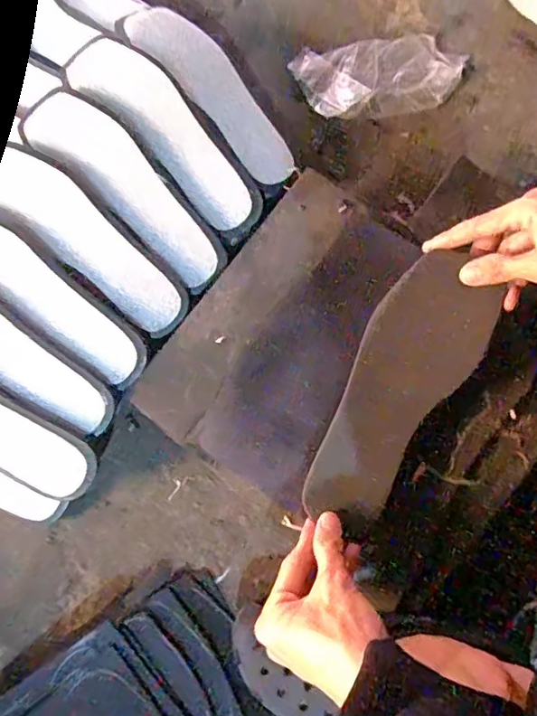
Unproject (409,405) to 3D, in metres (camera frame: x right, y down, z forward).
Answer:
(0.132, 0.044, 0.499)

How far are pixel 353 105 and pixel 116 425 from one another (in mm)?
432

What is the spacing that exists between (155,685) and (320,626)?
221 mm

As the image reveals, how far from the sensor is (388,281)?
515mm

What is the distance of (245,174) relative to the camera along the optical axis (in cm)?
55.7

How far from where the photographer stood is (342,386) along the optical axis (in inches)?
20.11

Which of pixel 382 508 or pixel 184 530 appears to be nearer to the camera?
pixel 382 508

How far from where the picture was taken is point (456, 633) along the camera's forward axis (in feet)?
1.423

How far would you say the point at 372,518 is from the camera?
1.578 feet

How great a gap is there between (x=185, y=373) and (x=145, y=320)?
68 mm

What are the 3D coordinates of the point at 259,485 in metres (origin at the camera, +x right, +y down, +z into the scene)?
(-0.009, 0.117, 0.493)

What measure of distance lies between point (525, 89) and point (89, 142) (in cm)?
48.0

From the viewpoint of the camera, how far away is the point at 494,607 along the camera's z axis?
433 mm

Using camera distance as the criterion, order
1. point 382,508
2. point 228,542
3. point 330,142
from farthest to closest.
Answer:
point 330,142, point 228,542, point 382,508

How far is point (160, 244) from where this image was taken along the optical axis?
0.544m

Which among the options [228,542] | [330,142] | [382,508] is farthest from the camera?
[330,142]

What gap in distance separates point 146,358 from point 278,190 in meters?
0.221

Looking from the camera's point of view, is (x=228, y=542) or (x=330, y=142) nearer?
(x=228, y=542)

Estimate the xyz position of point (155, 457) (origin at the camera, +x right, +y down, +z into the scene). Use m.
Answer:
(-0.113, 0.101, 0.539)

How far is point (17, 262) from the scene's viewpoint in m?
0.518

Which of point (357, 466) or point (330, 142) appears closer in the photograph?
point (357, 466)

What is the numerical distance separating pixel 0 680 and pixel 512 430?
54.4cm

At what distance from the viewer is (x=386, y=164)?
577 mm
